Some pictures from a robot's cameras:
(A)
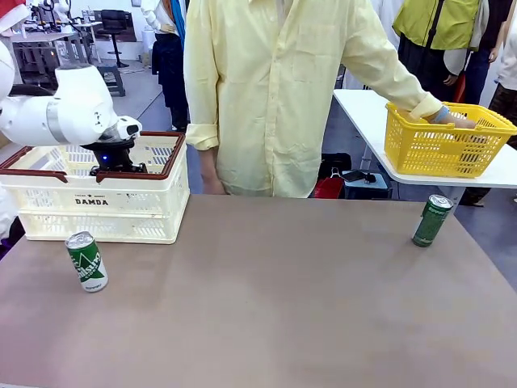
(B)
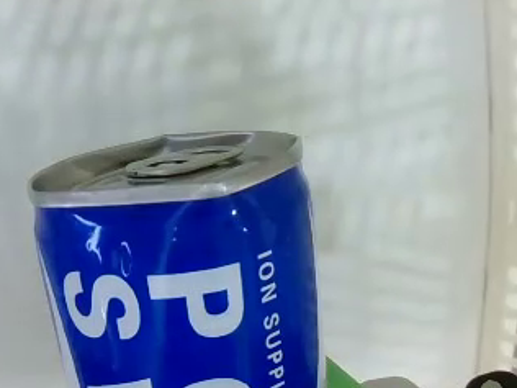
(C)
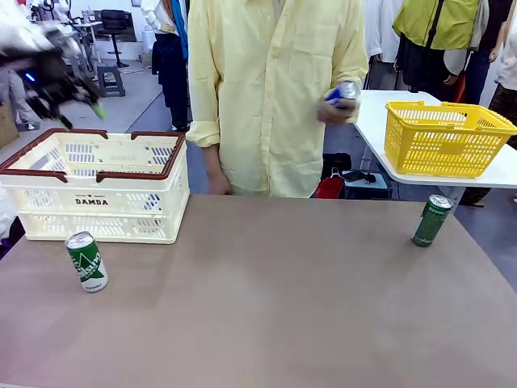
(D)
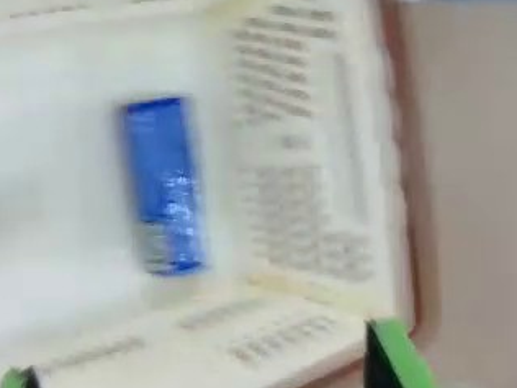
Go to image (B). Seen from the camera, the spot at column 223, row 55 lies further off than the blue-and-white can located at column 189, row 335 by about 115 mm.
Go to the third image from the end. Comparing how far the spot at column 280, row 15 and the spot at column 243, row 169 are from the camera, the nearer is the spot at column 243, row 169.
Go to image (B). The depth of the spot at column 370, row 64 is 217 mm.
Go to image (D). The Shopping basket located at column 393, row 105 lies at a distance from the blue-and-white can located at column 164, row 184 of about 190 mm.
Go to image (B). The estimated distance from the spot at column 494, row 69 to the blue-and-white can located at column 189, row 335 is 186 mm.
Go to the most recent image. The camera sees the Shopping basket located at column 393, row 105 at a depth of 327 mm.
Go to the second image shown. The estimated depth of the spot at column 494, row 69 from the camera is 224 mm.
